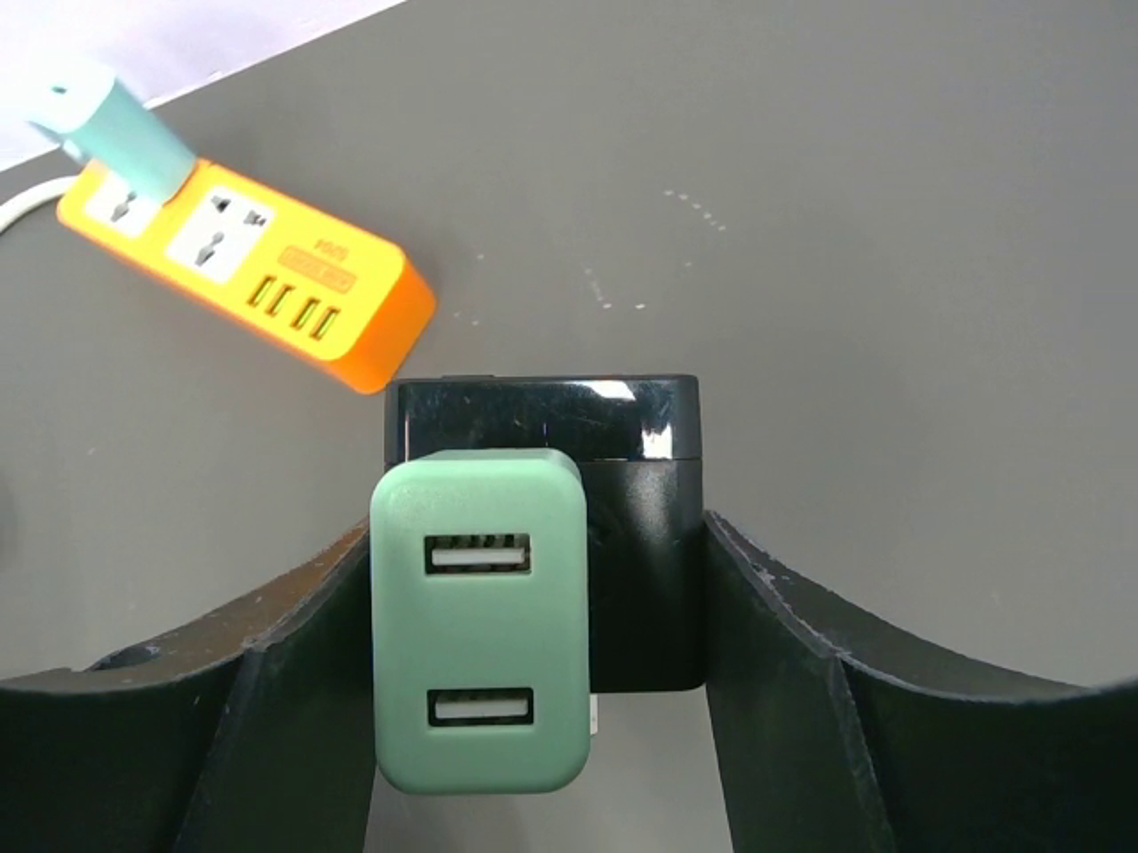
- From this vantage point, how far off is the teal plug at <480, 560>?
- It's roughly 0.096 meters from the lens.
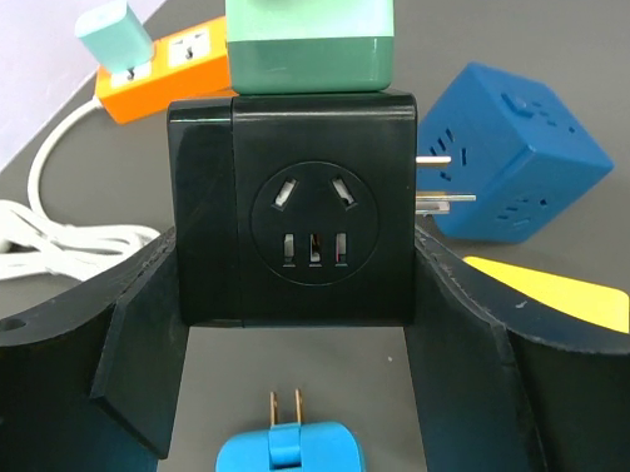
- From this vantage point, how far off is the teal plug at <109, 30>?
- It's roughly 0.360 meters from the lens.
